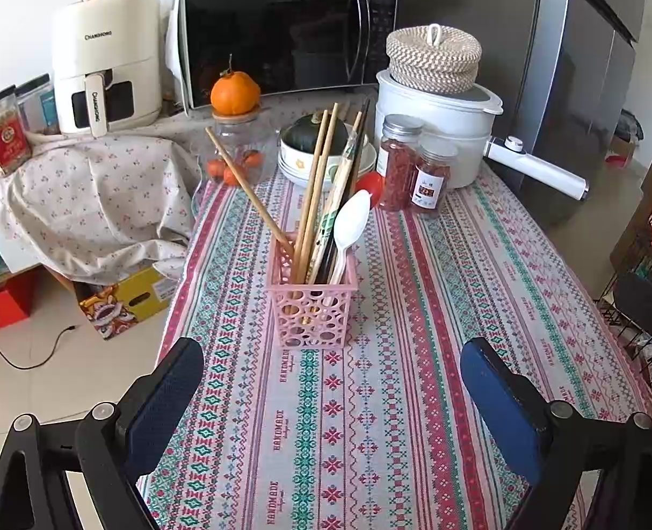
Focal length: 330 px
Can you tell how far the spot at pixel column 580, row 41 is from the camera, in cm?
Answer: about 43.3cm
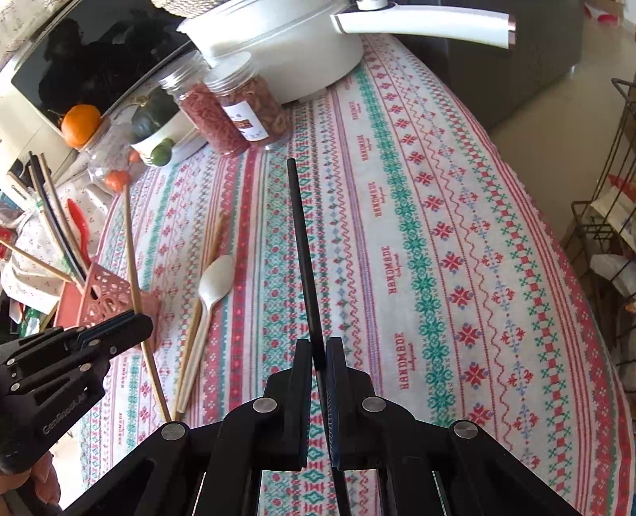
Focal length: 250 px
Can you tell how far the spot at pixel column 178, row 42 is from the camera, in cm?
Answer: about 39.9cm
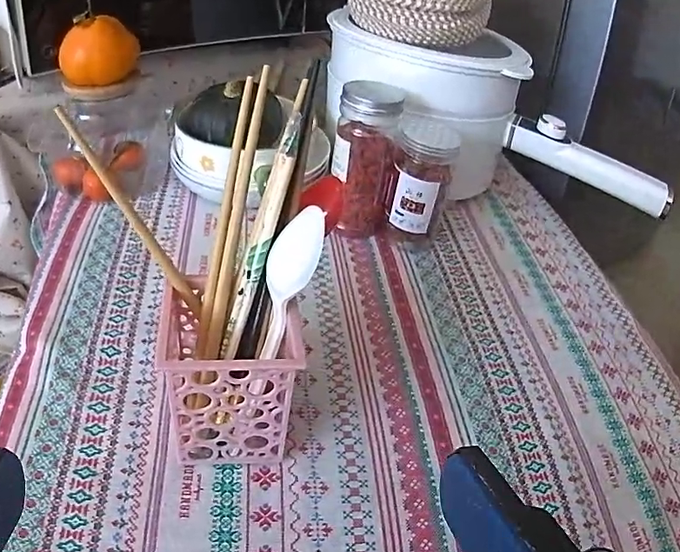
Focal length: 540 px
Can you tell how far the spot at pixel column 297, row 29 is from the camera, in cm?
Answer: about 68.4cm
